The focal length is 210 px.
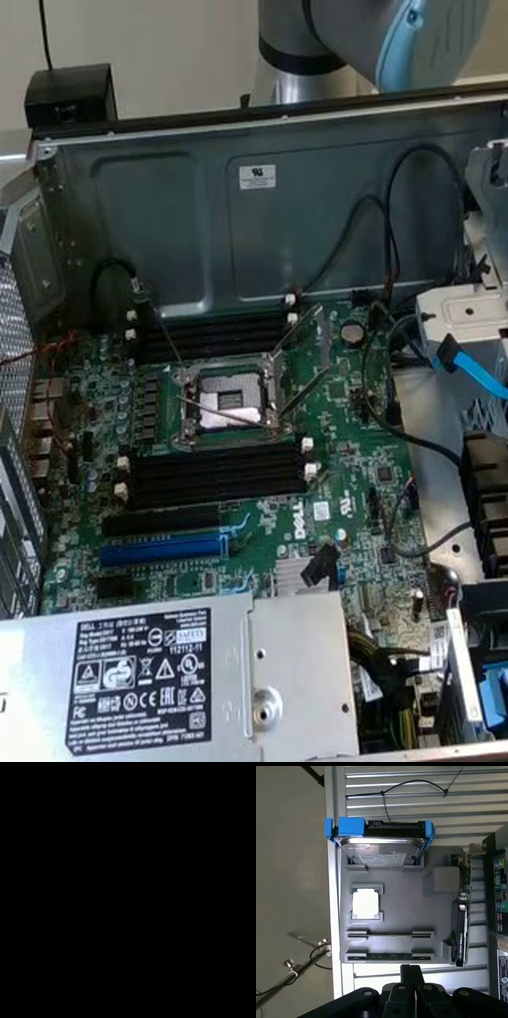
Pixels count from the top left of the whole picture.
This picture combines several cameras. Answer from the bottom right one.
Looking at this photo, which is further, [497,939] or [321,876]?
[321,876]

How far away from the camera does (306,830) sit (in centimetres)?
126.7

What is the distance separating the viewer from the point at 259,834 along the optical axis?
128.5 centimetres

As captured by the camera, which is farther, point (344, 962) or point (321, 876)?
point (321, 876)

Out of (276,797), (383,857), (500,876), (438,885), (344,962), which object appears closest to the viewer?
(438,885)

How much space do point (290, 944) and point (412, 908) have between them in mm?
1081

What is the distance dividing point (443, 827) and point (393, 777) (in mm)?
131

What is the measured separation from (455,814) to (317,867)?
1.016 meters

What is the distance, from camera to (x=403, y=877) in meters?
0.362

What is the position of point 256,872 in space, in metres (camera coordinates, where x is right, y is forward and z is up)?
(-0.744, 1.269, 0.117)

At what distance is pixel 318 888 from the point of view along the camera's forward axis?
1.239 metres

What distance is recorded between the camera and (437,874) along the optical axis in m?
0.224

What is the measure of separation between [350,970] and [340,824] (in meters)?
0.256

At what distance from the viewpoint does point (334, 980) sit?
365 millimetres

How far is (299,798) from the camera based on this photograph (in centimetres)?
128.3

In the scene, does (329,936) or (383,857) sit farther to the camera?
(329,936)

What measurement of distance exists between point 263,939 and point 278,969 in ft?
0.634

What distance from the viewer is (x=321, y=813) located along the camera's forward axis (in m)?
1.267

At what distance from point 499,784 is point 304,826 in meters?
1.149

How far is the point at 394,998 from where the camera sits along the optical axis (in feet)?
0.314

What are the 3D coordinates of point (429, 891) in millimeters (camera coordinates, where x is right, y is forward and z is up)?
(73, 312, 0)

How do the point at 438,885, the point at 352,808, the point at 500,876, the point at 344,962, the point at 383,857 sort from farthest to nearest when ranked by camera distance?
the point at 352,808 > the point at 344,962 > the point at 500,876 > the point at 383,857 > the point at 438,885

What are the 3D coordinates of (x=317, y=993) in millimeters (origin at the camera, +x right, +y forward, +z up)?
(-373, 1202, -584)
